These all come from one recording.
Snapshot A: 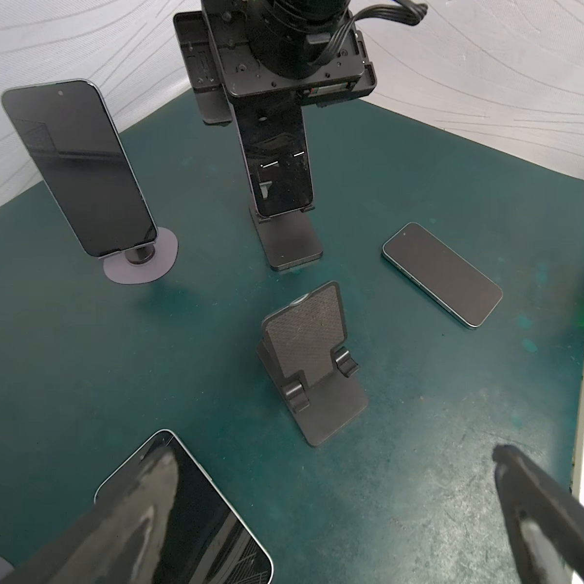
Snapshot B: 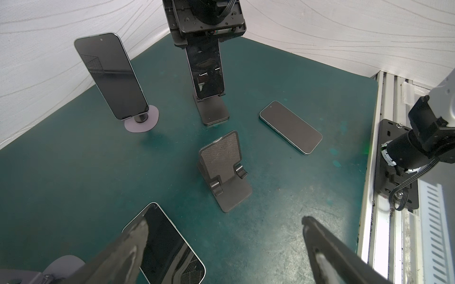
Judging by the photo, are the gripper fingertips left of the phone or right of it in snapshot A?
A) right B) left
B

